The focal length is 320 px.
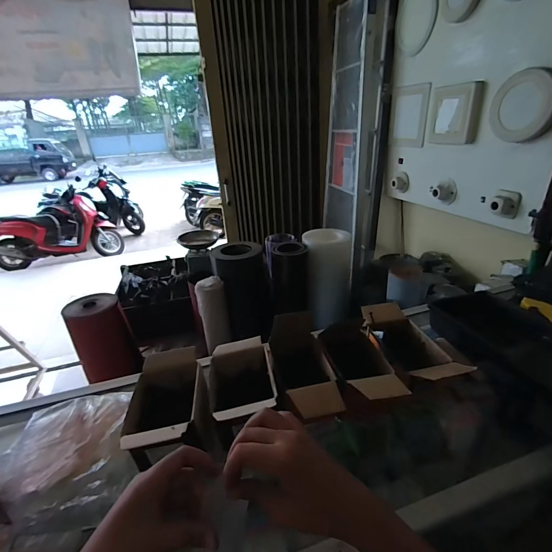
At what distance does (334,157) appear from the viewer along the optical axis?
6.740 feet

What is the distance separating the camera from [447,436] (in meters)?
0.522

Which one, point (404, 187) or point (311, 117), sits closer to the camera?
point (404, 187)

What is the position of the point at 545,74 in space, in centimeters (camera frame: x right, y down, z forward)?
(81.4, -60.8, 95.5)

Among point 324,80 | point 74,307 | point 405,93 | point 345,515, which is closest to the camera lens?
point 345,515

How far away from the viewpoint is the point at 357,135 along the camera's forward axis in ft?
5.769

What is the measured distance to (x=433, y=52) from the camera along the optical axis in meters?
1.366

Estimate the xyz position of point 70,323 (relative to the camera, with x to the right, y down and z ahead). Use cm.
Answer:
(-86.9, 20.0, 134.2)

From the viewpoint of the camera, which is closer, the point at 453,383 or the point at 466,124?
the point at 453,383

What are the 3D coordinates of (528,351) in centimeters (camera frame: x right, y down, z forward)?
(49.8, 14.9, 62.5)

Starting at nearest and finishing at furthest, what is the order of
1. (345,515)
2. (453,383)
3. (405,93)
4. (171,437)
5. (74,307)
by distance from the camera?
(345,515)
(171,437)
(453,383)
(74,307)
(405,93)

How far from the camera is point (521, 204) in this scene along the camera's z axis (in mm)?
1094

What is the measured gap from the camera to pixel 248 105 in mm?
2321

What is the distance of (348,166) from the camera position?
189.6 cm

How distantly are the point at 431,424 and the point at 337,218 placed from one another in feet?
5.604

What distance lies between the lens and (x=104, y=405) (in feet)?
1.652

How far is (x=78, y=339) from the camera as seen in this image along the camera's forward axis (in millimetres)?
1385

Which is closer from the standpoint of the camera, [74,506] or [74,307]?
[74,506]

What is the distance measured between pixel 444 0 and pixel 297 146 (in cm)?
140.5

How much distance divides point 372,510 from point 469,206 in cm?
137.8

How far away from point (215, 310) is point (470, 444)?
3.459ft

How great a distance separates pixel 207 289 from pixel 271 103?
1.731 meters

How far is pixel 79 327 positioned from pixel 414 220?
1.782m
